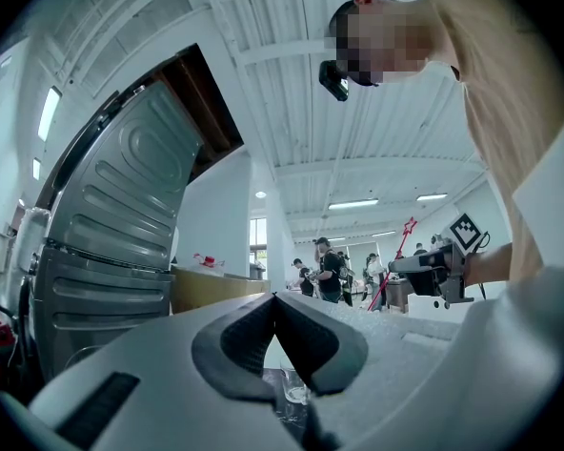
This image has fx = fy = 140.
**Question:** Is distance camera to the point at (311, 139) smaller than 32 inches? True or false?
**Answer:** false

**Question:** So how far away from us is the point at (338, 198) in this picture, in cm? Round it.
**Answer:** approximately 348 centimeters

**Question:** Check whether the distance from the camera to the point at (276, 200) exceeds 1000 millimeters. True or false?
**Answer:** true

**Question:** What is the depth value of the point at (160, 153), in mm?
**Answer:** approximately 485 millimeters

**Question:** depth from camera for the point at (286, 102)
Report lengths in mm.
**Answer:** approximately 1352 millimeters

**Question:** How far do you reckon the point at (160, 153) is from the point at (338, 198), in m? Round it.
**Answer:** approximately 3.61 meters

